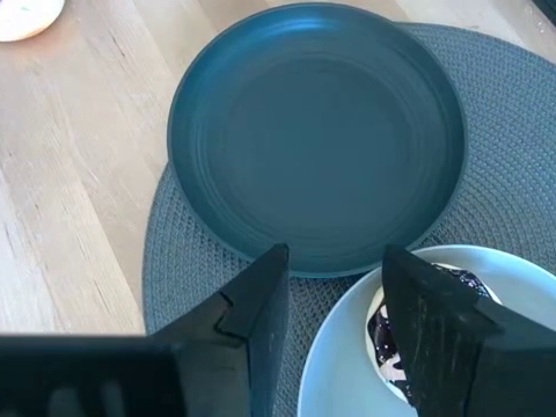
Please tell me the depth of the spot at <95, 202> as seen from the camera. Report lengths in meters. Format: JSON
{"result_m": 0.27}

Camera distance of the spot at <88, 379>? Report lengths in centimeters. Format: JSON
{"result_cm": 3}

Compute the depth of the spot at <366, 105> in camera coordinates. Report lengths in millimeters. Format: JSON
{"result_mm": 270}

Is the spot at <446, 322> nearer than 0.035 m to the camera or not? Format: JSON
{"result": false}

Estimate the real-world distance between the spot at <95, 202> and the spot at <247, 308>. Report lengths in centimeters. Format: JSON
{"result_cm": 24}

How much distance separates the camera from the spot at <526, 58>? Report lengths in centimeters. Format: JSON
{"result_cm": 28}

